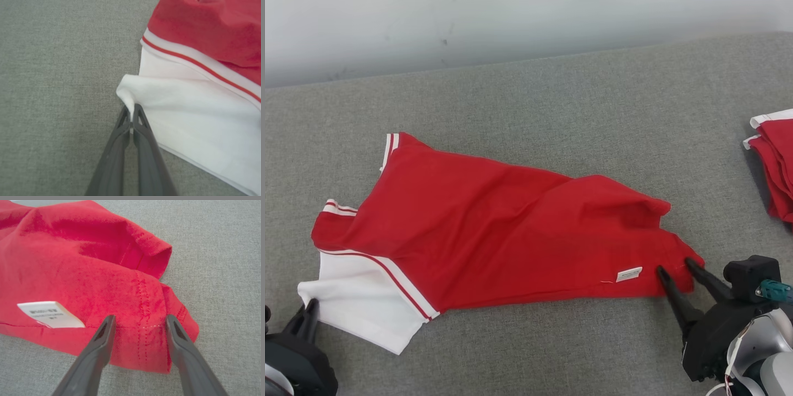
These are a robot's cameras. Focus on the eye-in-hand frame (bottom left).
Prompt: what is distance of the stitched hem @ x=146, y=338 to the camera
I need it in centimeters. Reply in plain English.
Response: The stitched hem @ x=146, y=338 has a depth from the camera of 11 cm.

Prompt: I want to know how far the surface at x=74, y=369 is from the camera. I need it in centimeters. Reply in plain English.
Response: The estimated depth of the surface at x=74, y=369 from the camera is 7 cm.

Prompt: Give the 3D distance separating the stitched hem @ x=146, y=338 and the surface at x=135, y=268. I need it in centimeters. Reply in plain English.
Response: distance from the stitched hem @ x=146, y=338 to the surface at x=135, y=268 is roughly 7 cm

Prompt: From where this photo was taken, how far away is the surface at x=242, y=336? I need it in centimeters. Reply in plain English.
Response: As far as I can tell, the surface at x=242, y=336 is 12 cm from the camera.

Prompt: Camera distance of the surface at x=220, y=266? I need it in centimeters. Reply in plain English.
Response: The scene depth at the surface at x=220, y=266 is 16 cm.

